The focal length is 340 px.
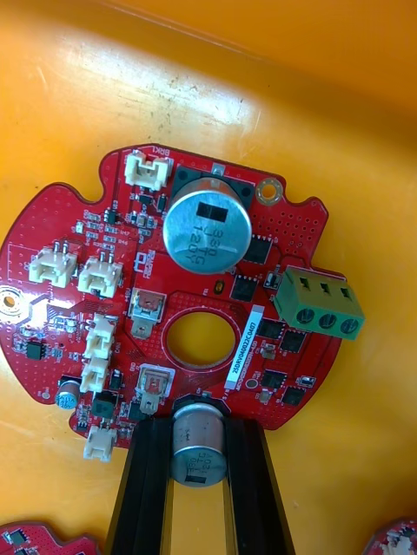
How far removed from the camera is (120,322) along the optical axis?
0.091 meters

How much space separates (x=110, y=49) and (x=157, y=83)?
0.042 ft

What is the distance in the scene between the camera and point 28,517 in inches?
5.22

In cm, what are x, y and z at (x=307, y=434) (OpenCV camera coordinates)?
(3.3, 5.1, 10.4)

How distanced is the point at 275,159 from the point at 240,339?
0.153 feet

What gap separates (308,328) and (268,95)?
0.053 metres

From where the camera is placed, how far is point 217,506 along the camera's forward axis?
0.118 m

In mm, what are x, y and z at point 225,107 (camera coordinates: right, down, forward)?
(6, -37, 78)

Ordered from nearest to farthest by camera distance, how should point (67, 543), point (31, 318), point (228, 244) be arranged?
point (228, 244), point (31, 318), point (67, 543)

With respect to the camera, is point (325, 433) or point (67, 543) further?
point (67, 543)

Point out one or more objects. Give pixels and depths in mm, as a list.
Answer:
- circuit board [175, 295]: 88 mm

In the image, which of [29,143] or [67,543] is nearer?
[29,143]

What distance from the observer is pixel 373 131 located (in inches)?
3.03

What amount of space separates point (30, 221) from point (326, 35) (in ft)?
0.260

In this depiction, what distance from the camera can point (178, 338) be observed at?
0.095 metres

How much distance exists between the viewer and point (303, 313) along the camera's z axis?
0.246 feet

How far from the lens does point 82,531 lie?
131mm

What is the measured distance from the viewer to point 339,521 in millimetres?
113
